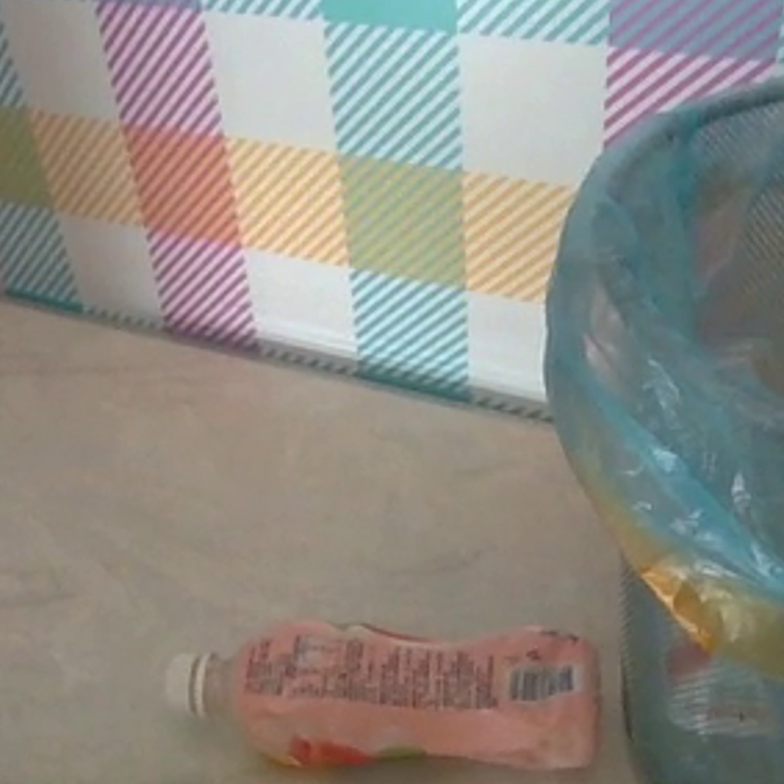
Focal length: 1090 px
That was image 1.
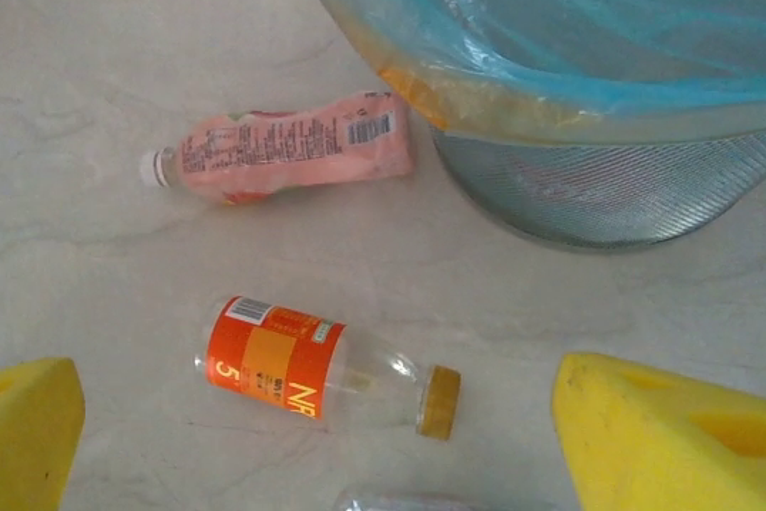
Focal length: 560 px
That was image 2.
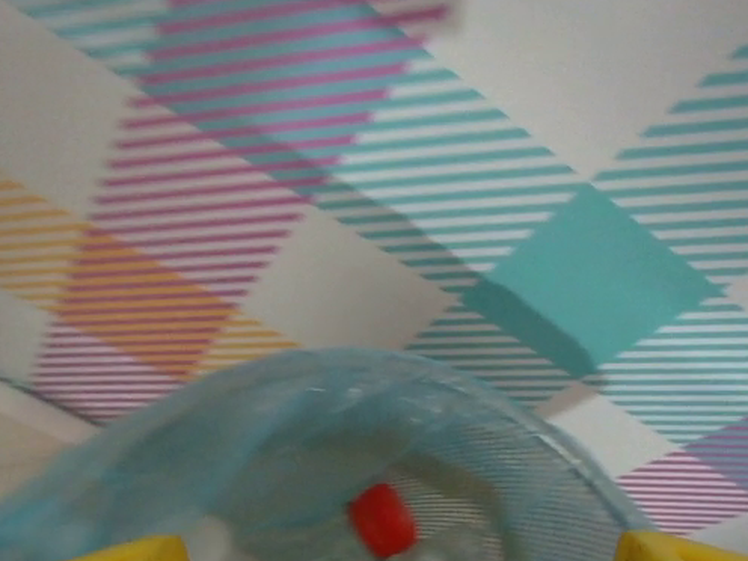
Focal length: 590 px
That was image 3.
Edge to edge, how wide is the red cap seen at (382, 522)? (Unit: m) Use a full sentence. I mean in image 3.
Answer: The red cap seen at (382, 522) is roughly 0.025 m across.
